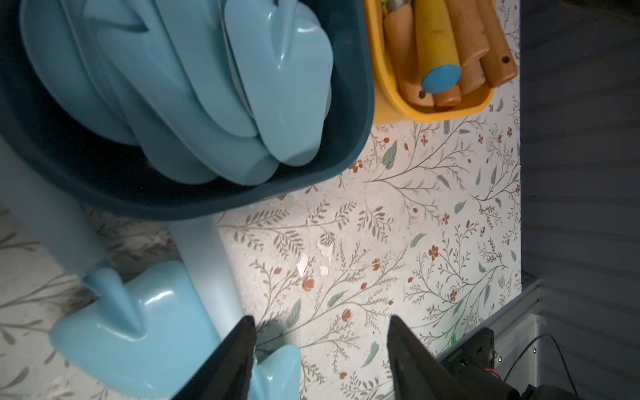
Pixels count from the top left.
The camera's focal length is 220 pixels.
(1) Check whether the loose blue shovel lies right of the TCP.
Solution: no
(2) fingertips—the blue box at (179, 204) distance? (in mm) No need to be exact. Just the number.
Solution: 80
(3) If the gripper moves 100mm in the direction it points, is it still short of the loose blue shovel, or not?
Solution: no
